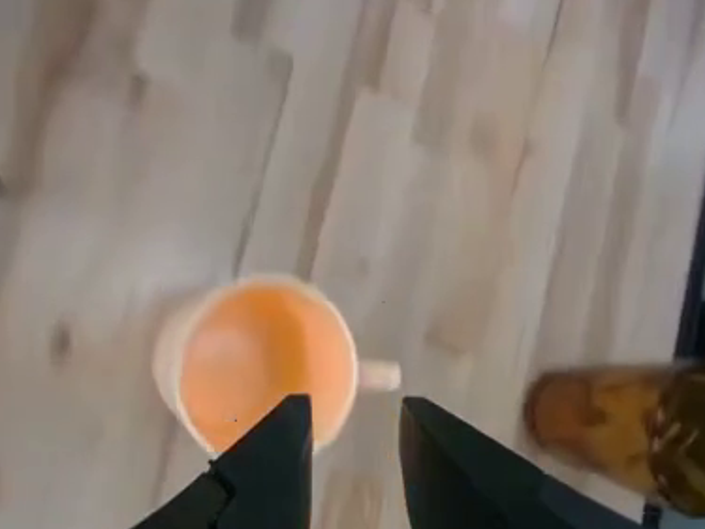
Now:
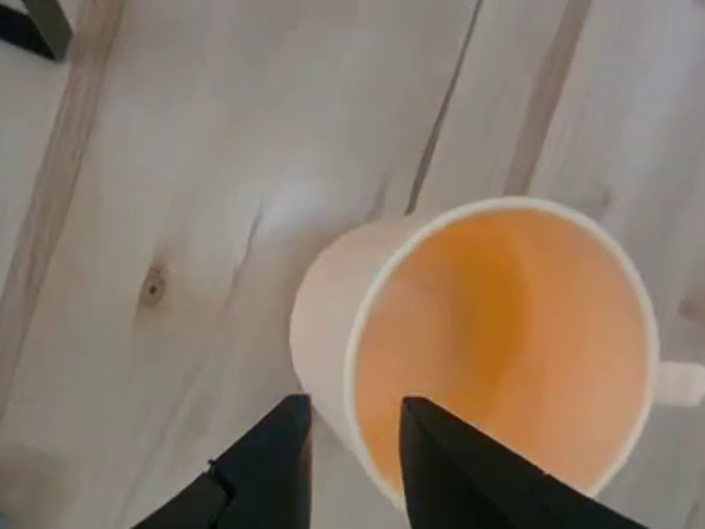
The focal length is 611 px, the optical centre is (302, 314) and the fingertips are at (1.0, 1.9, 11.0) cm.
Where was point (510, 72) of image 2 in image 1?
[294, 188]
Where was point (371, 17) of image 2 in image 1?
[196, 157]
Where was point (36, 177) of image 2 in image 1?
out of view
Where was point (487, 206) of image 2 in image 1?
[253, 280]
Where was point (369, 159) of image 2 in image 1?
[203, 248]
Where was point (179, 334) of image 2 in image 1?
[80, 375]
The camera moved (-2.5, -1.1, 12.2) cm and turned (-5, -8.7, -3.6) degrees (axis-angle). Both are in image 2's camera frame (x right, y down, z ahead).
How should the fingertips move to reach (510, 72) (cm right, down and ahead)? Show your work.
In image 1: (294, 188)
Lens distortion: small
With the camera's turn undone = (294, 188) rotated by (5, 8.7, 3.6) degrees = (398, 132)
Disparity in x = 398 - 510 = -112 px
Pixels from centre = 398 - 302 = 96 px
Depth = (focal length × move right - pixels from centre × move ahead) / disparity = (611 × (-2.5) - 96 × 12.2) / (-112) = (-1527.5 - 1171.2) / (-112) = -2698.7 / (-112) = 24.1 cm
Right of the camera = (x - centre x) × depth / focal length = (510 - 302) × 24.1 / 611 = 8.2 cm
Down from the camera = (y - centre y) × depth / focal length = (72 - 314) × 24.1 / 611 = -9.5 cm
From the fingertips = (right, down, depth) - fingertips = (8.2, -9.5, 24.1) - (1.0, 1.9, 11.0) = (7.2, -11.4, 13.1) cm
If I closed now, would that point be between the fingertips? no
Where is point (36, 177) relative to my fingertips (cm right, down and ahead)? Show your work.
In image 1: out of view, so can't triangulate
Estimated depth ≈ 20.9 cm
Right of the camera = (x - centre x) × depth / focal length = (36 - 302) × 20.9 / 611 = -9.1 cm
Down from the camera = (y - centre y) × depth / focal length = (177 - 314) × 20.9 / 611 = -4.7 cm
From the fingertips = (right, down, depth) - fingertips = (-9.1, -4.7, 20.9) - (1.0, 1.9, 11.0) = (-10.1, -6.6, 9.9) cm
If I closed now, would that point be between the fingertips? no
